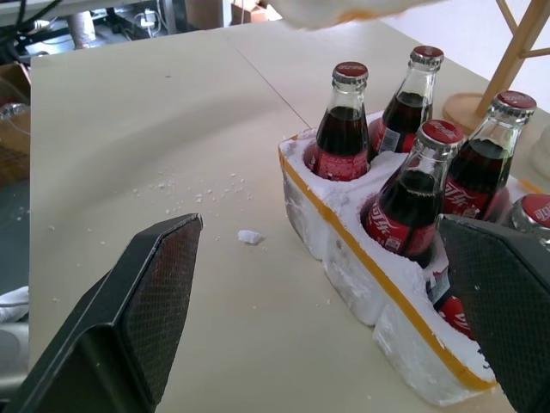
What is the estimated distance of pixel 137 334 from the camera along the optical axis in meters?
0.062

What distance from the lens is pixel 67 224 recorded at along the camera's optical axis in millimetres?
403

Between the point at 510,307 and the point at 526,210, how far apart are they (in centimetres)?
18.5

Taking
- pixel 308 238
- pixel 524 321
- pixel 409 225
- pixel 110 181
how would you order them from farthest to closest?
pixel 110 181, pixel 308 238, pixel 409 225, pixel 524 321

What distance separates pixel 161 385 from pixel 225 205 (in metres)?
0.361

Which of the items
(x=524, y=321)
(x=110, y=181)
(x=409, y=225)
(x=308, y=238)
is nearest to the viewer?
(x=524, y=321)

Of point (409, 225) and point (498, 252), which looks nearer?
point (498, 252)

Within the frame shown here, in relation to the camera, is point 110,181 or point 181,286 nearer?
point 181,286

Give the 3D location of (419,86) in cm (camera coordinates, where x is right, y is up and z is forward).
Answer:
(13.7, 11.0, 30.8)

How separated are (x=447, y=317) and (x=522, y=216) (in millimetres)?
81

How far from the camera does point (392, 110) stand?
328mm

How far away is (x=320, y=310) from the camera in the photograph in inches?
12.99

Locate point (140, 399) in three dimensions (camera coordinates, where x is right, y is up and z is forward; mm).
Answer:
(-25, -37, 65)

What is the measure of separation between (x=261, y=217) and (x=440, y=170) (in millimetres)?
229

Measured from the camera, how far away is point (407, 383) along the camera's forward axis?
273 mm

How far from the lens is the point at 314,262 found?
366mm

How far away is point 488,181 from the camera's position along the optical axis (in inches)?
10.17

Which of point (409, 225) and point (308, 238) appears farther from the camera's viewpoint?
point (308, 238)

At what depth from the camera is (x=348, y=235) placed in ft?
0.861

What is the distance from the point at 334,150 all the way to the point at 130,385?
266 mm

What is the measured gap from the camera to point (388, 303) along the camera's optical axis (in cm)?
24.2

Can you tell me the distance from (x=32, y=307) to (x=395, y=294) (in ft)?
1.122

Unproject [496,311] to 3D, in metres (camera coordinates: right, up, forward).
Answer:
(0.050, -0.024, 0.075)
